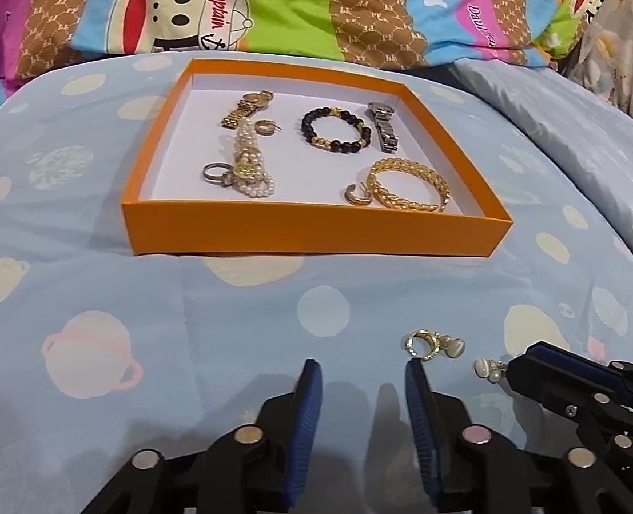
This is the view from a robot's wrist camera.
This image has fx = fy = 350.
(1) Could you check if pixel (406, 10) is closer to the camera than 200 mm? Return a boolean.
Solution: false
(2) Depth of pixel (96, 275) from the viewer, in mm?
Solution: 146 mm
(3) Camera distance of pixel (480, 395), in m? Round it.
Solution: 0.14 m
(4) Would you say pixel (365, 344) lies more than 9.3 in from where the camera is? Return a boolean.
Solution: false
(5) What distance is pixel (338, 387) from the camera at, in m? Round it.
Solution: 0.13 m
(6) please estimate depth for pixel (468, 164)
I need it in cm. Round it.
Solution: 22 cm
